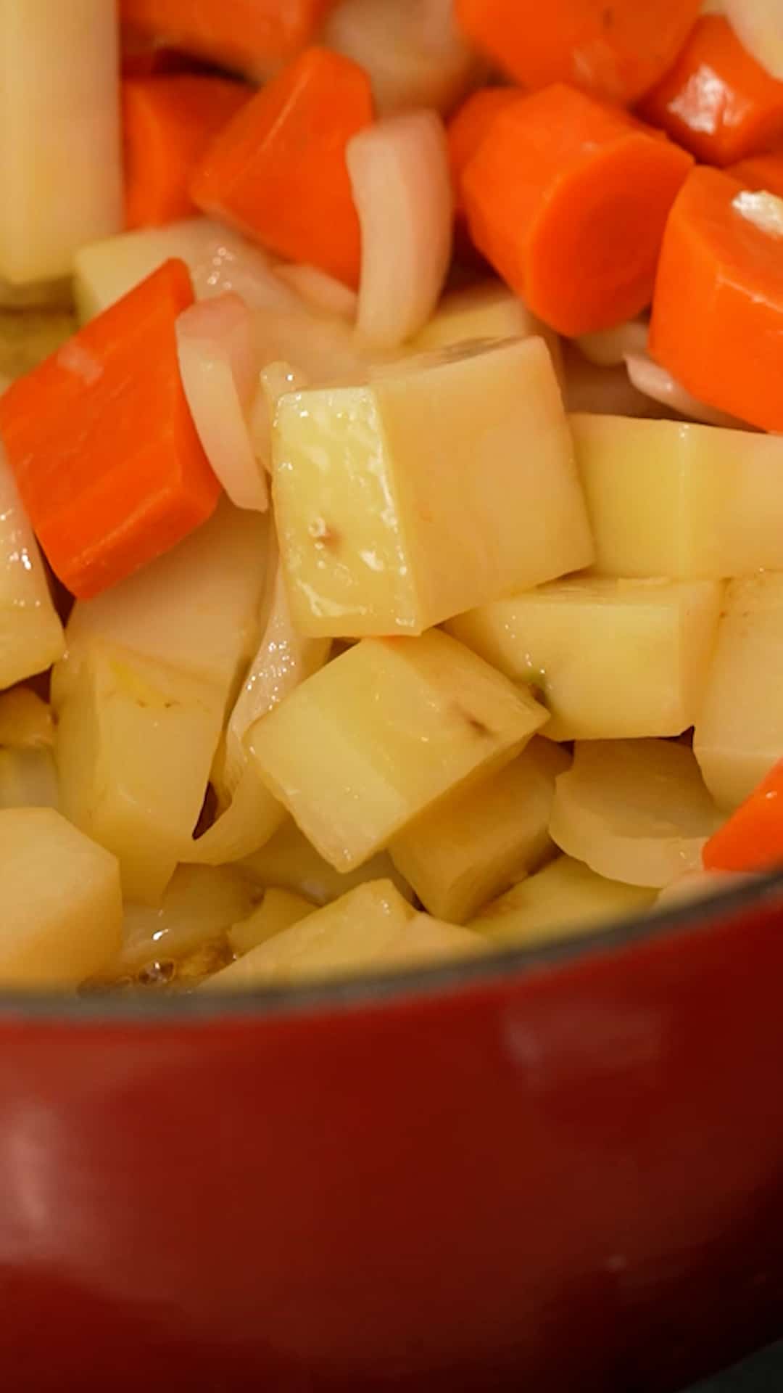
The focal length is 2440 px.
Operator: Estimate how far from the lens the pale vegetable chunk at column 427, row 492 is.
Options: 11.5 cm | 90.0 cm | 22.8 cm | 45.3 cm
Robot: 22.8 cm
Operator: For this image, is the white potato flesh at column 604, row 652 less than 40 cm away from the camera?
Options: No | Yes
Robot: Yes
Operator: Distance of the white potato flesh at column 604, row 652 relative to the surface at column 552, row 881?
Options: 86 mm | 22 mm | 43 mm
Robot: 22 mm
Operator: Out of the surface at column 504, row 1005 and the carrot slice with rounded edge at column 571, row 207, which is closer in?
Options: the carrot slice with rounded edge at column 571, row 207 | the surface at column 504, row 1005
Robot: the surface at column 504, row 1005
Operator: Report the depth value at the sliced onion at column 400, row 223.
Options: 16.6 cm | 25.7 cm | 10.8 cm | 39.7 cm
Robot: 25.7 cm
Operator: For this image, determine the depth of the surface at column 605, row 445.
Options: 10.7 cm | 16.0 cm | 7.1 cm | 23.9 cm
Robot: 23.9 cm
